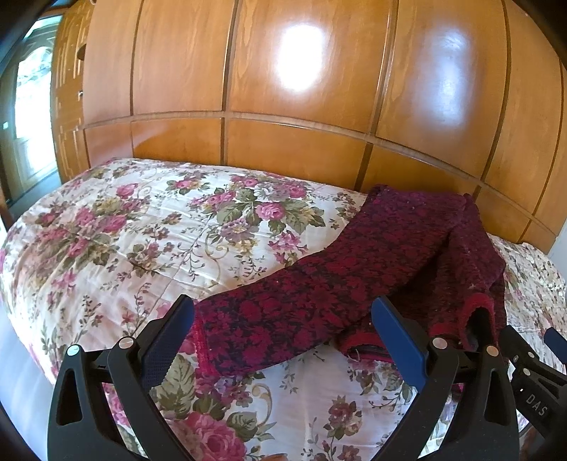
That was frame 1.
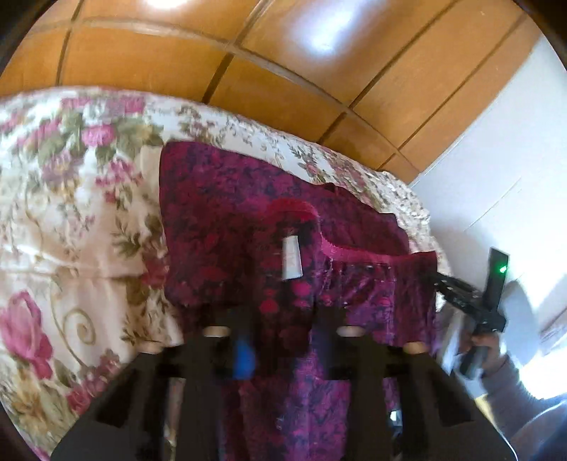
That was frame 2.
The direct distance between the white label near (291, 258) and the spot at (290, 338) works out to 39 mm.
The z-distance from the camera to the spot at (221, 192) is 181 mm.
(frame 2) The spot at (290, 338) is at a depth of 94 mm.
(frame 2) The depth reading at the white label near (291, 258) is 107 mm.
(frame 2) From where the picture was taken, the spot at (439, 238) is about 1026 mm away.
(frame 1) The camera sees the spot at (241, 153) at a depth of 581 mm.
